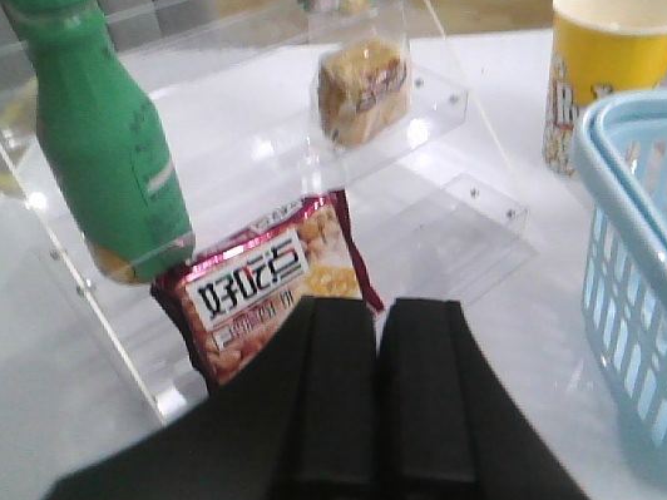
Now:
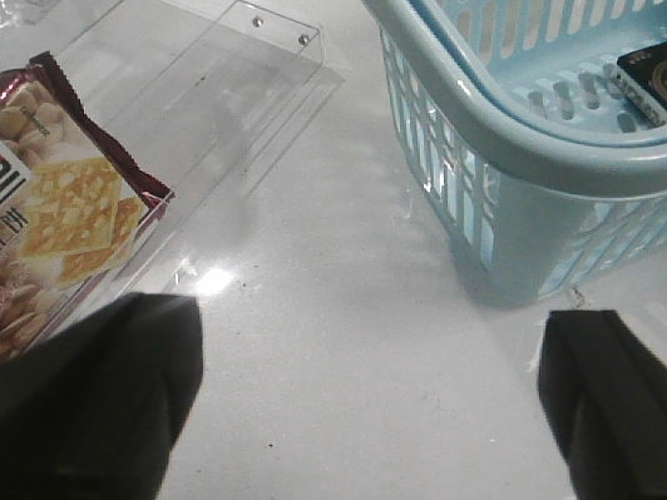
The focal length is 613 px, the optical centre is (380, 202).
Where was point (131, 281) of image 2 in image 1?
hidden
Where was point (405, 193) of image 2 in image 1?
[579, 360]
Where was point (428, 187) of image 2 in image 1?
[606, 359]
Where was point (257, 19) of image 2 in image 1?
[475, 191]
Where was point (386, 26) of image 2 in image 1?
[614, 224]
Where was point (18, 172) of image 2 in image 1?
[300, 265]
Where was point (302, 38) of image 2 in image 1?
[510, 213]
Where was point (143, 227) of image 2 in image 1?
hidden
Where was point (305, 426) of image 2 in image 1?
out of view
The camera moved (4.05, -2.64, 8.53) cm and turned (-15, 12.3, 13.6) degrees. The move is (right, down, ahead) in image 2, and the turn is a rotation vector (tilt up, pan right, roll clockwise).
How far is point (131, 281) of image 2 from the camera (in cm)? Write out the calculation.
In image 1: hidden, so can't triangulate
Estimated depth ≈ 38.7 cm
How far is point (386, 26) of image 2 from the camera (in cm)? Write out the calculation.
In image 1: (614, 224)
Lens distortion: small
Without the rotation = (614, 224) rotated by (15, -12.3, -13.6) degrees = (458, 25)
Parallax in x = 458 − 386 = 72 px
Pixels from centre = 458 − 380 = 78 px
Depth = (focal length × move right − pixels from centre × move ahead) ÷ parallax = (613 × 4.05 − 78 × 8.53) ÷ 72 = (2482.65 − 665.34) ÷ 72 = 1817.31 ÷ 72 = 25.2 cm
